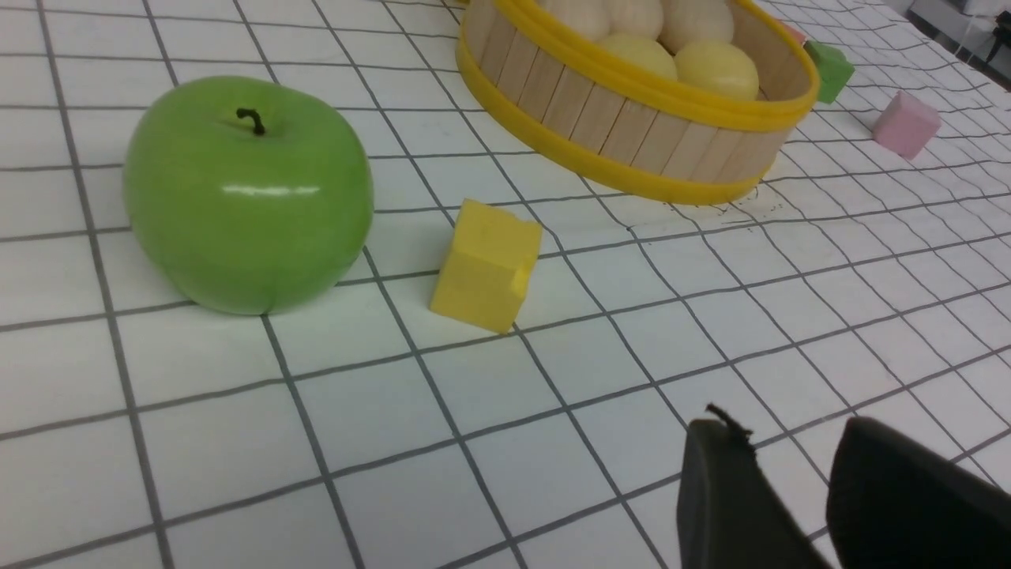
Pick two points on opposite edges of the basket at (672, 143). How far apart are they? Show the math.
Real size ~ 18.8 cm
Edges: (479, 102), (813, 102)
Apparent size = 813 - 479 = 334 px
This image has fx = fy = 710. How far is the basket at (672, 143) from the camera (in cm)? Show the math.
Distance = focal length * real size / apparent size = 710 * 18.8 / 334 = 40.0 cm
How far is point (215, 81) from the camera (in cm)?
23.2
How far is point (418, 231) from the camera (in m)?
0.314
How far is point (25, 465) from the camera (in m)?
0.195
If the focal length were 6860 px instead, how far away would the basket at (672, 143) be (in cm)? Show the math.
Distance = focal length * real size / apparent size = 6860 * 18.8 / 334 = 386.1 cm
